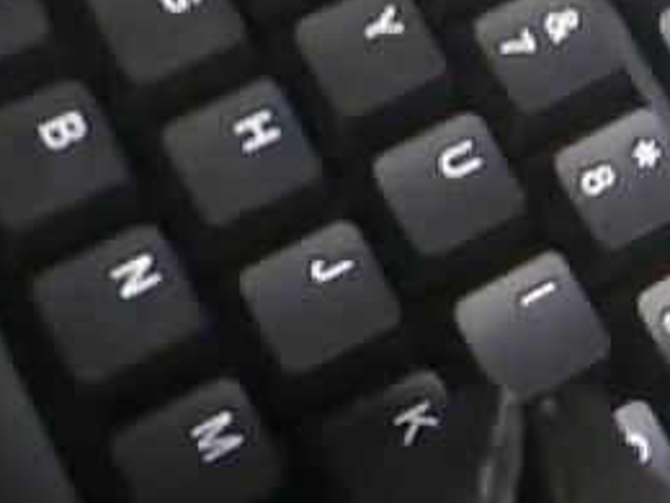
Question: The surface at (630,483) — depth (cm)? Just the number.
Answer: 9.3

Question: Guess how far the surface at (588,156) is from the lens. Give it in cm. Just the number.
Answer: 14.7

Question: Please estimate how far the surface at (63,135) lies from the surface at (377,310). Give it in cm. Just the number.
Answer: 4.0

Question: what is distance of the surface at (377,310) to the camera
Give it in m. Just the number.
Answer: 0.143

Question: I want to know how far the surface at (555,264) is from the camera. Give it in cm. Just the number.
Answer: 14.4

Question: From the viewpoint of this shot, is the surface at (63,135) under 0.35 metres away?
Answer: yes

